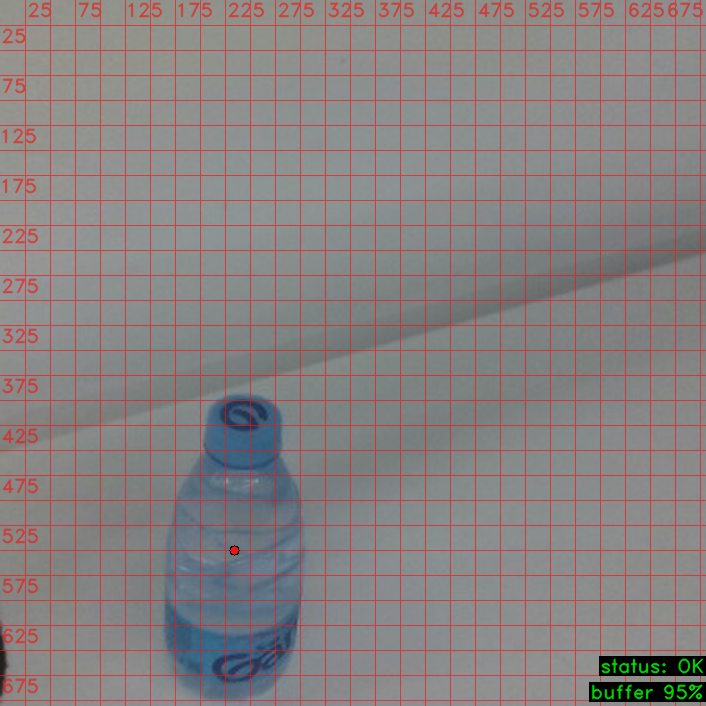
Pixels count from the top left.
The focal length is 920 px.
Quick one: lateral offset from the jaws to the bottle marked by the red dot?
left by 42 mm
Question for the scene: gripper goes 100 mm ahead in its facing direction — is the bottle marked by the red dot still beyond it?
yes
